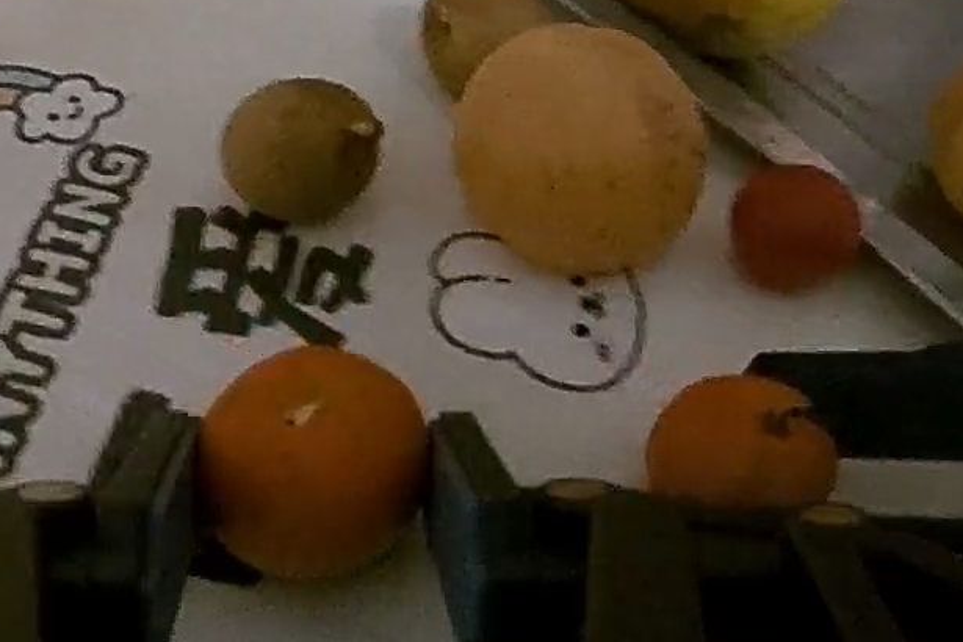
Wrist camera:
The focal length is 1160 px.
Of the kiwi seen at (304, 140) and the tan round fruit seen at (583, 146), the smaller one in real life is the kiwi.
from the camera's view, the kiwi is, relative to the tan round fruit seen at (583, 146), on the left.
